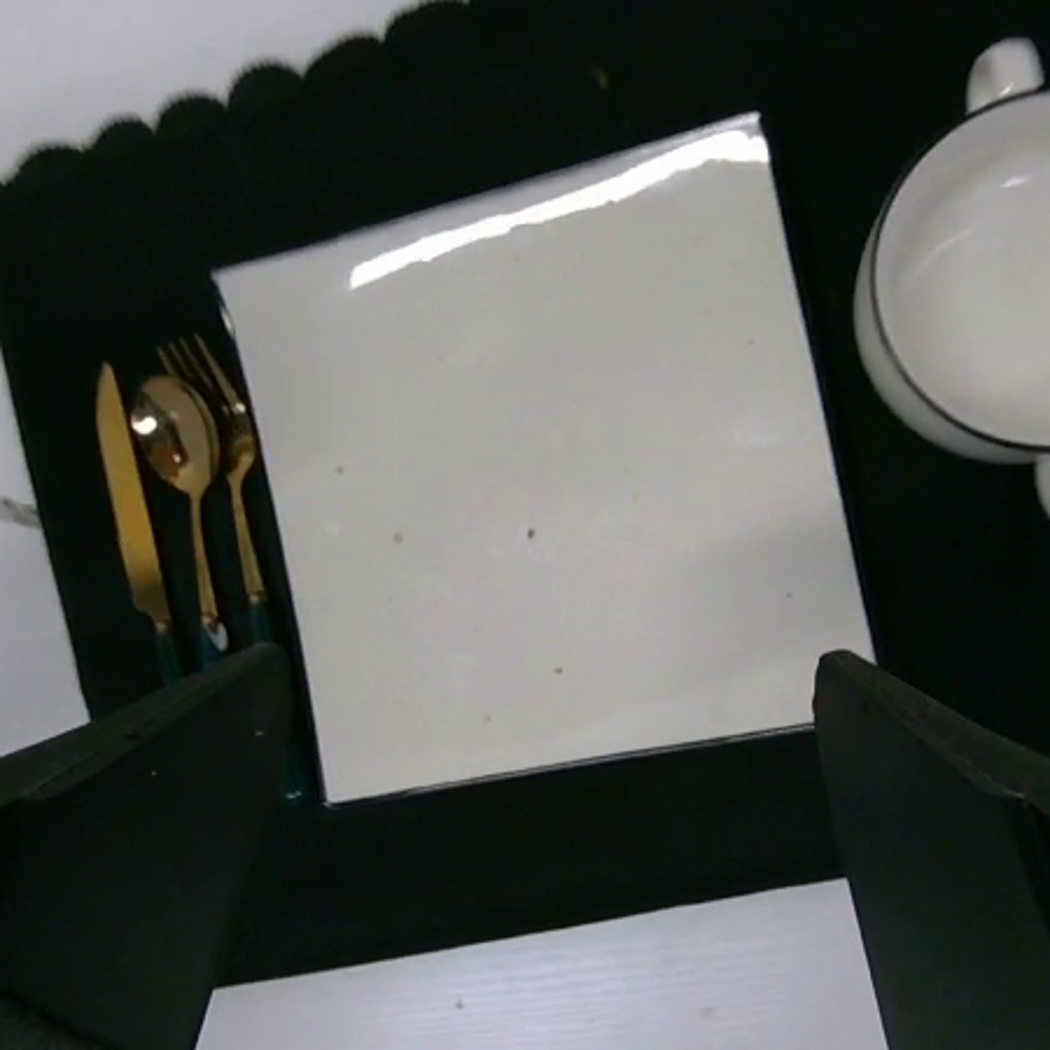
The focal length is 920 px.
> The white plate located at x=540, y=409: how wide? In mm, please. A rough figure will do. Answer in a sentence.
From the image, the width of the white plate located at x=540, y=409 is estimated at 208 millimeters.
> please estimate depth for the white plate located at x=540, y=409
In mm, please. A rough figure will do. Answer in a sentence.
The white plate located at x=540, y=409 lies at roughly 342 millimeters from the camera.
